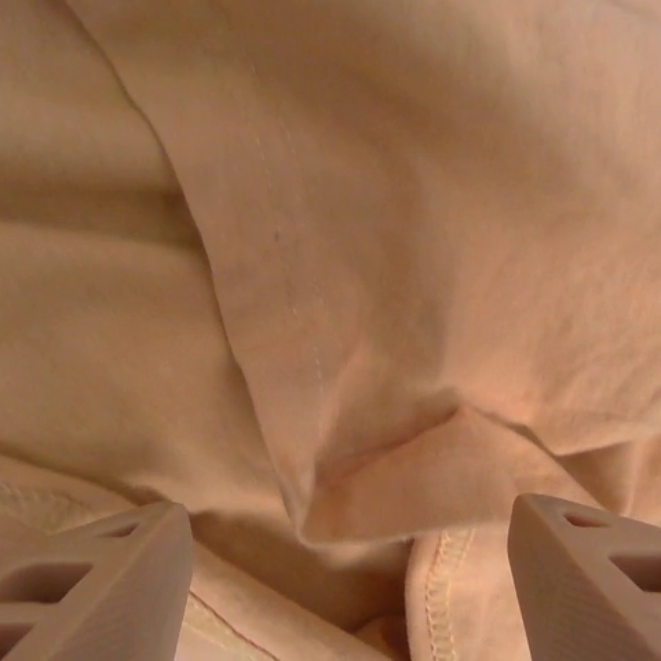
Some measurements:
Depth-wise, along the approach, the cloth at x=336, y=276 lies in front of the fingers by 0.032 metres.
